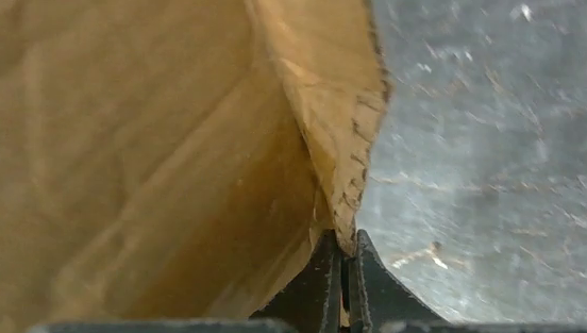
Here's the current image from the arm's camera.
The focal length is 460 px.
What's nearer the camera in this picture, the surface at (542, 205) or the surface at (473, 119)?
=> the surface at (542, 205)
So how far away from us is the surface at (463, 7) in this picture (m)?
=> 0.295 metres
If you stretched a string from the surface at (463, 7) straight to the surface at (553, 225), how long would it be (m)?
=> 0.152 metres
